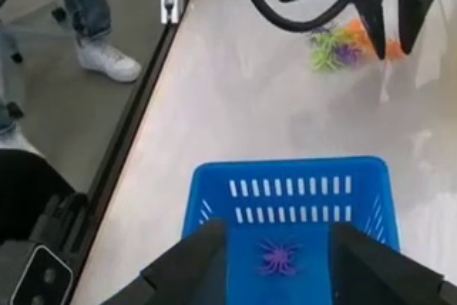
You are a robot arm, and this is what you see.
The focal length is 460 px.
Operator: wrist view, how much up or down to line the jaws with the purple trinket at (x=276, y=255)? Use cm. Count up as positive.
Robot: -10.5
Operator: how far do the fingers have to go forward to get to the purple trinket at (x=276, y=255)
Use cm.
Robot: 15.8
